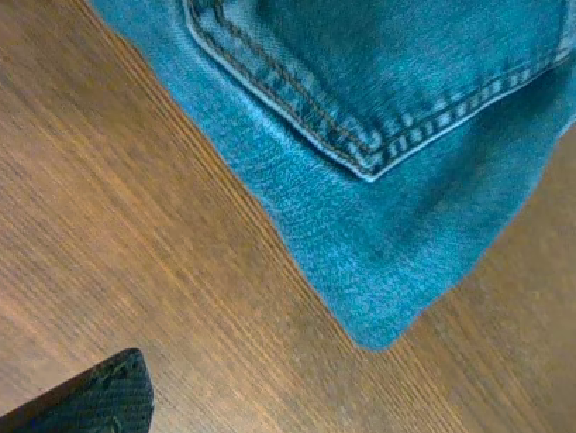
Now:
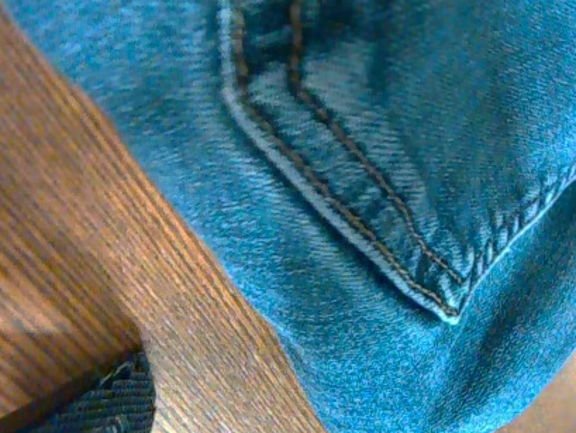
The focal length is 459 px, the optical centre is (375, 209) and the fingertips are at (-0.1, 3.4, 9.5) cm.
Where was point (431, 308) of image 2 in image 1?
[345, 163]
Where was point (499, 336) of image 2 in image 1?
[428, 209]
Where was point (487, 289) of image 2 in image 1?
[414, 175]
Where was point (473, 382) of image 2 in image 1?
[406, 237]
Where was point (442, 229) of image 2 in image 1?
[345, 112]
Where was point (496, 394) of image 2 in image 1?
[427, 246]
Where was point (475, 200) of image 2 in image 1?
[378, 102]
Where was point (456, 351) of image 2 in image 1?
[390, 216]
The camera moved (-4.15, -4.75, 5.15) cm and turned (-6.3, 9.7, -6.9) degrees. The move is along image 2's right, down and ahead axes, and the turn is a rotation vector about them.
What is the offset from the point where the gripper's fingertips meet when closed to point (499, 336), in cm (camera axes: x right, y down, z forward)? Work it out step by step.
Same point in image 1: (428, 209)
Lens distortion: small
Corrected for the turn = (428, 209) rotated by (6.3, -9.7, 6.9) degrees = (353, 160)
Parallax in y = 160 - 336 = -176 px
Pixels from centre = 160 - 209 = -49 px
Depth = (focal length * move down - pixels from centre * move ahead) / parallax = (459 * (-4.75) - (-49) * 5.15) / (-176) = (-2180.25 - (-252.35)) / (-176) = -1927.9 / (-176) = 11.0 cm
Right of the camera = (x - centre x) * depth / focal length = (499 - 375) * 11.0 / 459 = 3.0 cm
Down from the camera = (y - centre y) * depth / focal length = (336 - 209) * 11.0 / 459 = 3.0 cm
From the fingertips = (right, down, depth) - fingertips = (3.0, 3.0, 11.0) - (-0.1, 3.4, 9.5) = (3.1, -0.4, 1.5) cm
Between the fingers? maybe
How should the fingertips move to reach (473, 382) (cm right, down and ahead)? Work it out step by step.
Same point in image 1: (406, 237)
Lens distortion: small
Corrected for the turn = (406, 237) rotated by (6.3, -9.7, 6.9) degrees = (328, 185)
Parallax in y = 185 - 382 = -197 px
Pixels from centre = 185 - 209 = -24 px
Depth = (focal length * move down - pixels from centre * move ahead) / parallax = (459 * (-4.75) - (-24) * 5.15) / (-197) = (-2180.25 - (-123.6)) / (-197) = -2056.65 / (-197) = 10.4 cm
Right of the camera = (x - centre x) * depth / focal length = (473 - 375) * 10.4 / 459 = 2.2 cm
Down from the camera = (y - centre y) * depth / focal length = (382 - 209) * 10.4 / 459 = 3.9 cm
From the fingertips = (right, down, depth) - fingertips = (2.2, 3.9, 10.4) - (-0.1, 3.4, 9.5) = (2.3, 0.5, 0.9) cm
Between the fingers? maybe
